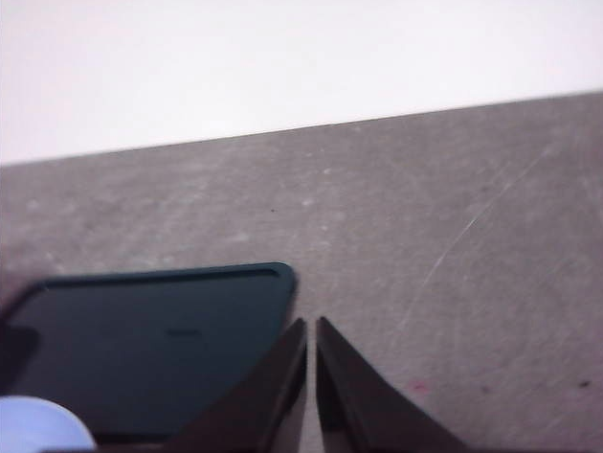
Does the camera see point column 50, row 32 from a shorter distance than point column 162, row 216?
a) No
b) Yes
a)
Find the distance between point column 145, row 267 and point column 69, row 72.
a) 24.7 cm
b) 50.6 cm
b)
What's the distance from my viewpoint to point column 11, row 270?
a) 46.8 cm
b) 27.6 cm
a)
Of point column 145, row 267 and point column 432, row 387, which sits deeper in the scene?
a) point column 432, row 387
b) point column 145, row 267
b)
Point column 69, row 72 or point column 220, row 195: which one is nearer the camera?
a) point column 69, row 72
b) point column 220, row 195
b)
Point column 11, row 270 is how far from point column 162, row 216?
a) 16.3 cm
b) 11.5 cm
a)
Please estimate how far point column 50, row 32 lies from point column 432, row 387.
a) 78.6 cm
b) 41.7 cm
a)
